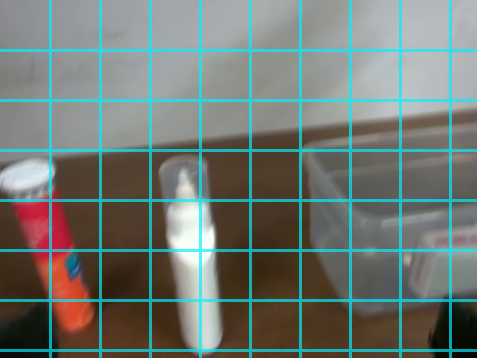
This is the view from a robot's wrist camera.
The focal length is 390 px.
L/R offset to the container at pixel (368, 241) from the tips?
Right: 8.3 cm.
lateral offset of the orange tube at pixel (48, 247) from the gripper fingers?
Left: 13.9 cm.
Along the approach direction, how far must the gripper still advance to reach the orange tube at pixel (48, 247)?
Approximately 15.3 cm.
